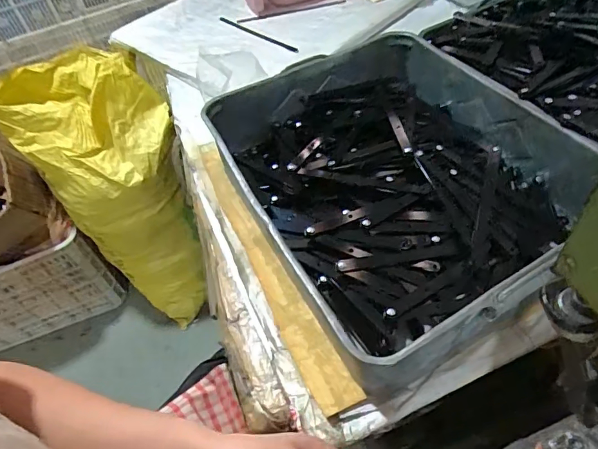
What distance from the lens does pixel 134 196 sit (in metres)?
1.207

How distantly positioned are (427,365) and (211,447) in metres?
0.267

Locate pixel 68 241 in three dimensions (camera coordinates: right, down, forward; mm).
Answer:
(-700, 51, 1374)

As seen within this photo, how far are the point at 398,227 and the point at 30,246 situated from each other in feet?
3.921

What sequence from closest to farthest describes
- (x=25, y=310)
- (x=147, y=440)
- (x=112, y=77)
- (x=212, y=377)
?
(x=147, y=440) → (x=212, y=377) → (x=112, y=77) → (x=25, y=310)

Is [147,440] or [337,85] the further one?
[337,85]

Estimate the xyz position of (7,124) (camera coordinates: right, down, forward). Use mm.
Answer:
(-735, -252, 1140)

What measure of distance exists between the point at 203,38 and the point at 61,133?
17.31 inches

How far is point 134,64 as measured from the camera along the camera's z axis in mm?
1215

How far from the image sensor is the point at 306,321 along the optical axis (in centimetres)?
60.0

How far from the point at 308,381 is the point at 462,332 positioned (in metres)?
0.192

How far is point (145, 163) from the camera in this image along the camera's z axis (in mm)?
1189

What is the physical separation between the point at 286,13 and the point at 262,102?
55.3 cm

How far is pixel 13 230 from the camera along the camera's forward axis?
132.1cm

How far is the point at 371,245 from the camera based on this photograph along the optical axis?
589 millimetres

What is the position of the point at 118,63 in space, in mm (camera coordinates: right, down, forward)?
(-465, -415, 1160)

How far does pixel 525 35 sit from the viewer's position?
0.706m

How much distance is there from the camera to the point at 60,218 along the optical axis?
52.84 inches

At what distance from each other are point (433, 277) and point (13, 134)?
1.110 meters

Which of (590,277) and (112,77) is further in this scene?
(112,77)

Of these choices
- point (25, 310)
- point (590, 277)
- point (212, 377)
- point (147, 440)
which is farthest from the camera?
point (25, 310)

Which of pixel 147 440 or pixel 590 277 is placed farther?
pixel 147 440

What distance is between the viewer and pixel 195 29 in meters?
1.216
